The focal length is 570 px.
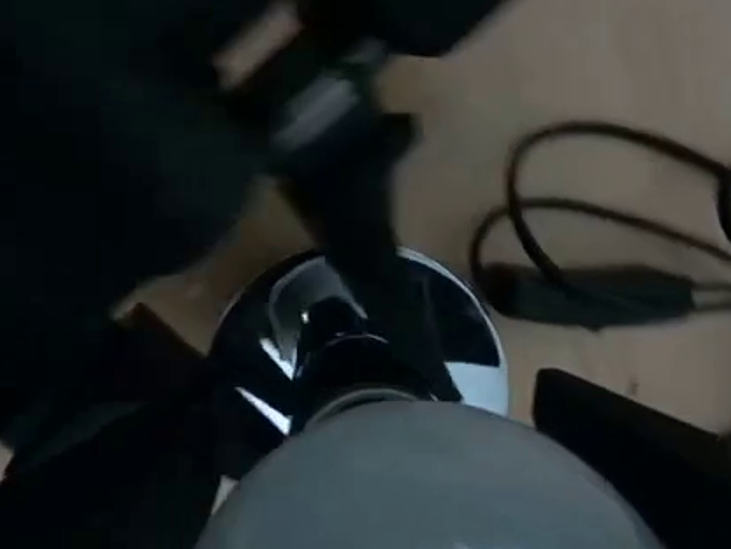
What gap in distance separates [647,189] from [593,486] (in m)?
0.15

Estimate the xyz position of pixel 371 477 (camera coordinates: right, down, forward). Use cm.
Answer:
(0.1, 2.1, 6.0)

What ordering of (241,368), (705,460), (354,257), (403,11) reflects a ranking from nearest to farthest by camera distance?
(705,460) → (403,11) → (354,257) → (241,368)

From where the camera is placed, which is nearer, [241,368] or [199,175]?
[199,175]

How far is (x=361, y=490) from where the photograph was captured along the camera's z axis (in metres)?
0.06

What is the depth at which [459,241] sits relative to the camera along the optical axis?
19.0 centimetres

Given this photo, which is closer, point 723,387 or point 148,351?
point 148,351

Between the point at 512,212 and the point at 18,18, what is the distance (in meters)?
0.17

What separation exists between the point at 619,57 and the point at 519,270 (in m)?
0.07

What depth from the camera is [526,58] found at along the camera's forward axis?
18.5cm

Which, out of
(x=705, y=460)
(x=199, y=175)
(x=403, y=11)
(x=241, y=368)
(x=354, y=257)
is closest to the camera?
(x=199, y=175)

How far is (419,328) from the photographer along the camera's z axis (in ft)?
0.43

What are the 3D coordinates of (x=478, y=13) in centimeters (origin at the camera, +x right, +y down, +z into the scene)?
(1.8, -4.3, 9.6)

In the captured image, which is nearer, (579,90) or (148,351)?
(148,351)

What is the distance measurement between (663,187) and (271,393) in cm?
14.3

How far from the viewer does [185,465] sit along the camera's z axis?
0.08m

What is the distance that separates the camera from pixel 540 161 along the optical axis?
19.0 cm

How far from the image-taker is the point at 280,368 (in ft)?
0.57

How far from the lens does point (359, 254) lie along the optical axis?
0.375ft

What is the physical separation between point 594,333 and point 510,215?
5.0 cm

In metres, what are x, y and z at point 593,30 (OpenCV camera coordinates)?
(0.071, -0.077, 0.186)

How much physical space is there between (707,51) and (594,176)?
5.2cm

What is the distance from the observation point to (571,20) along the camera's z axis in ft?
0.61
